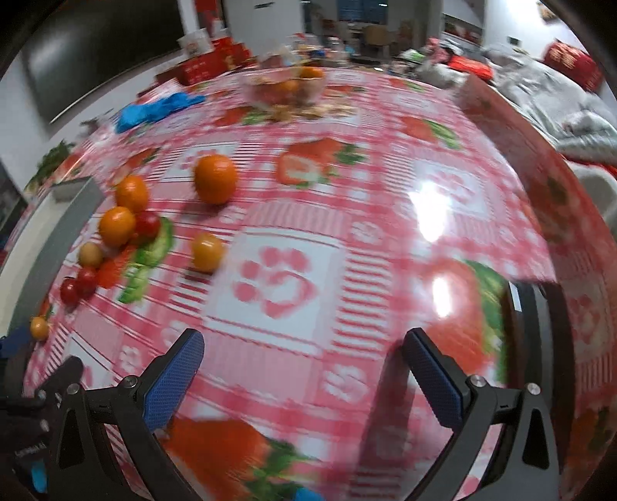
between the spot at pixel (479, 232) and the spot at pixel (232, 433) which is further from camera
The spot at pixel (479, 232).
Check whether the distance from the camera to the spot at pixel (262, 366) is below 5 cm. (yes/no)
No.
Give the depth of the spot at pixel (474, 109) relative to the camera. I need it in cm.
Approx. 27.6 cm.
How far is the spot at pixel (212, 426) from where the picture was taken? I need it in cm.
Approx. 9.1 cm.
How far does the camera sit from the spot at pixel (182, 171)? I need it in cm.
Approx. 21.2 cm.
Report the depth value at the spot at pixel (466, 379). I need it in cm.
Approx. 6.2 cm.
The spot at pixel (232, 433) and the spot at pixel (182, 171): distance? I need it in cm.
Approx. 23.5 cm.
